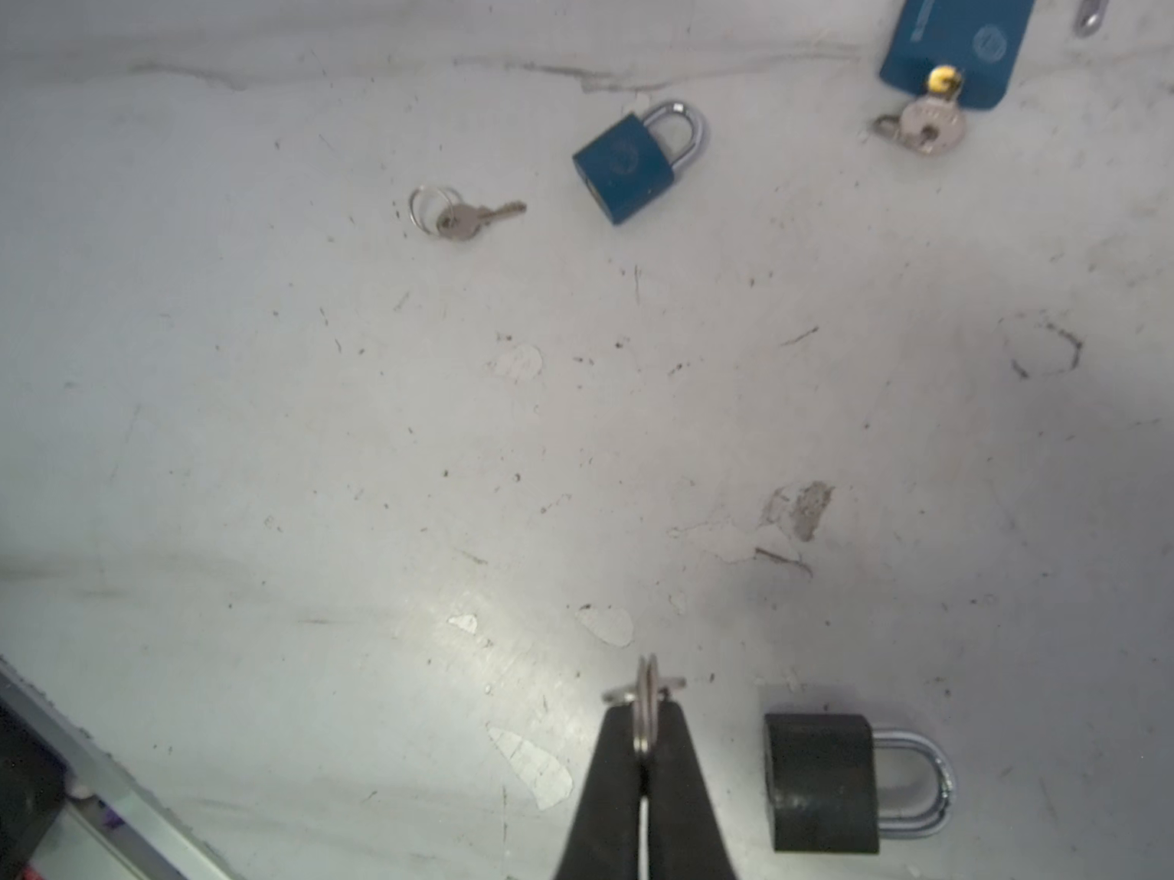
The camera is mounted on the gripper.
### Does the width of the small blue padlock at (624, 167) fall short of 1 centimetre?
Nope.

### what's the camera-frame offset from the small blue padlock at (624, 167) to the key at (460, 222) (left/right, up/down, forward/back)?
Left by 5.7 centimetres / down by 1.2 centimetres / forward by 1.2 centimetres.

